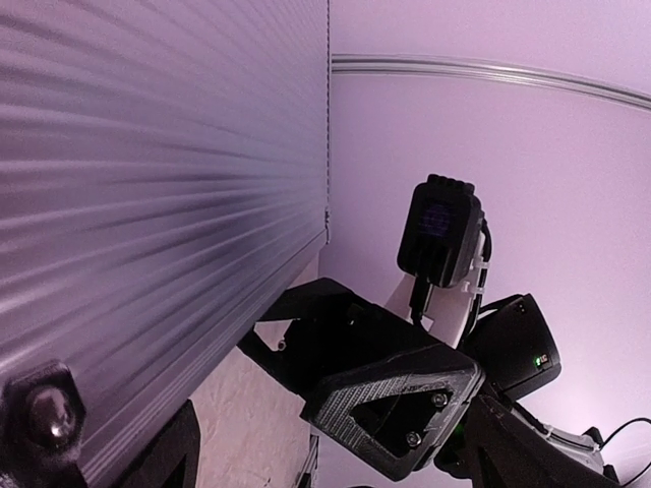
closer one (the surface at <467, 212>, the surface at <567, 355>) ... surface at <467, 212>
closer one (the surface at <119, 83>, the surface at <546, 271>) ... surface at <119, 83>
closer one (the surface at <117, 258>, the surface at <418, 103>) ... surface at <117, 258>
